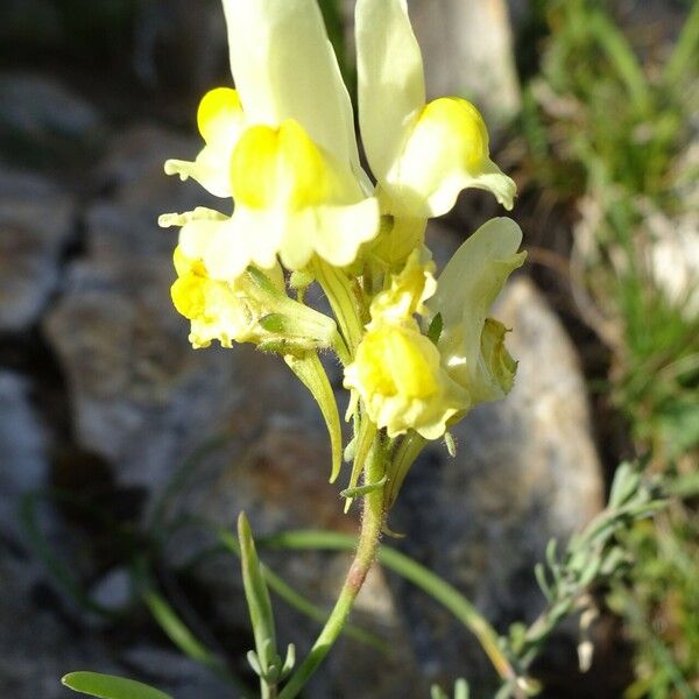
Along the viewing direction, how far away is the yellow flower near 403,360? Answer: Approx. 14.5 centimeters.
